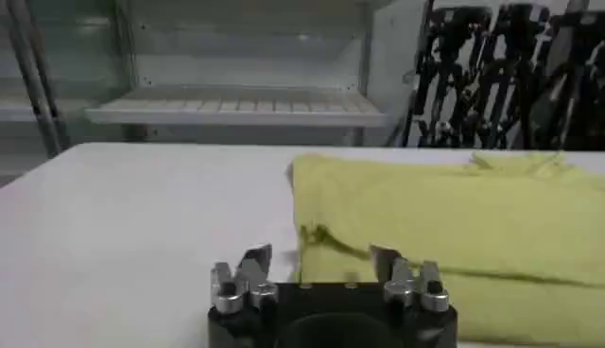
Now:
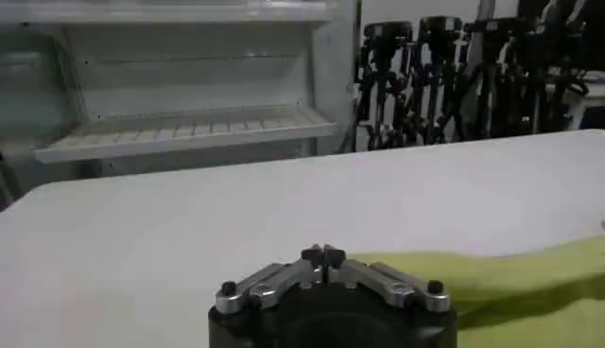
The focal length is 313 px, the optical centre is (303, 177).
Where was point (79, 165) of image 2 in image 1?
[127, 127]
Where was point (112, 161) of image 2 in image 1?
[158, 128]
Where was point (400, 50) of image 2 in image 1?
[471, 40]
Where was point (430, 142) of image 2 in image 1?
[490, 146]
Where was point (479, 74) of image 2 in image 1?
[562, 75]
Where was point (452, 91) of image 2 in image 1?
[524, 92]
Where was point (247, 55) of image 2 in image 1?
[301, 32]
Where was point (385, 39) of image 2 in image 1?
[455, 26]
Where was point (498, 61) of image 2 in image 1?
[588, 63]
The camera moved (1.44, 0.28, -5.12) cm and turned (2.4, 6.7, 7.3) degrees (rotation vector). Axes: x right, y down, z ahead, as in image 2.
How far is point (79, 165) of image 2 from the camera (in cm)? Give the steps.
Match in image 1: (127, 127)
Lens distortion: small
With the camera's turn undone = (127, 127) rotated by (-2.4, -6.7, -7.3) degrees = (72, 164)
Disparity in x = 72 − 79 = -7 px, too small to triangulate
Depth ≈ 116.5 cm
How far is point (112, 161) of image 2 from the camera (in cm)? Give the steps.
Match in image 1: (158, 128)
Lens distortion: small
With the camera's turn undone = (158, 128) rotated by (-2.4, -6.7, -7.3) degrees = (107, 161)
Disparity in x = 107 − 112 = -5 px, too small to triangulate
Depth ≈ 123.1 cm
